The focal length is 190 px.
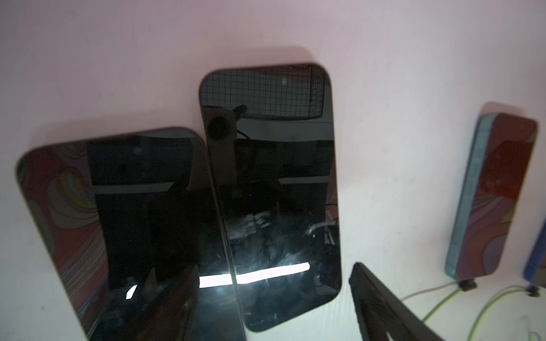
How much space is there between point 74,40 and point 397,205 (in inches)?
8.28

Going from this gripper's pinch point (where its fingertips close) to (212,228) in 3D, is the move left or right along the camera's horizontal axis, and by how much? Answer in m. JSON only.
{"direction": "left", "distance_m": 0.034}

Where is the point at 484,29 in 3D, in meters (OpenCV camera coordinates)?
(0.167, -0.103, 0.151)

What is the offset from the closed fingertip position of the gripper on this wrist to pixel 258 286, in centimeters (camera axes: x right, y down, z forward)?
(-1.0, 1.9, 2.3)

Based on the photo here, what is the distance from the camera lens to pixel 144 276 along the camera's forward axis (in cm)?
9.7

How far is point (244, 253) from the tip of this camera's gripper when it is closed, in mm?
24

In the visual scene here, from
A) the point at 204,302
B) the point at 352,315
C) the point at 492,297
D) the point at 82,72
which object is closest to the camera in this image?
the point at 82,72

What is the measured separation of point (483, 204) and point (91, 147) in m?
0.29

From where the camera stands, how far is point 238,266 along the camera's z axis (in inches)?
4.41

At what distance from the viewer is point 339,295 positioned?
0.15m

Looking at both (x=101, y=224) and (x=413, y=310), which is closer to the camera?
(x=101, y=224)

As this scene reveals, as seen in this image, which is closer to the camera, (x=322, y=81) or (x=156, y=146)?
(x=156, y=146)

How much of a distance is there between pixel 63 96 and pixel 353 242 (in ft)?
0.59

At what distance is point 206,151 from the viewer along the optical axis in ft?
0.32

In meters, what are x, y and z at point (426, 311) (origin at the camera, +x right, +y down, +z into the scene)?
(0.150, 0.132, 0.187)

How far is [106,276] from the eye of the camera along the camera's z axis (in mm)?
92

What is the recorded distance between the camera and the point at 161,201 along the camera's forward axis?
3.71 inches

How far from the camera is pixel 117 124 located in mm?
89

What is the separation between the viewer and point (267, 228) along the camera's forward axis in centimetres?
11.4

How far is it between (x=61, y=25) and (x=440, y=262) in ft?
0.99

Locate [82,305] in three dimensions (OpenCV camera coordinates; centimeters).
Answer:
(-9.2, 6.2, 9.2)

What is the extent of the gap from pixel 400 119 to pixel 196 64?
0.14 m

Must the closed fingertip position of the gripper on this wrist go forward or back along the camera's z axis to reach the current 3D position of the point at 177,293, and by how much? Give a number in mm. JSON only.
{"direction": "back", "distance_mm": 18}

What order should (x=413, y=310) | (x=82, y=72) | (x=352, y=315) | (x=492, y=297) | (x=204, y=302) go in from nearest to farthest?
(x=82, y=72), (x=204, y=302), (x=352, y=315), (x=413, y=310), (x=492, y=297)

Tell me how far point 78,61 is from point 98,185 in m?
0.05

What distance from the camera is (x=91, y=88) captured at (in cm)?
8.4
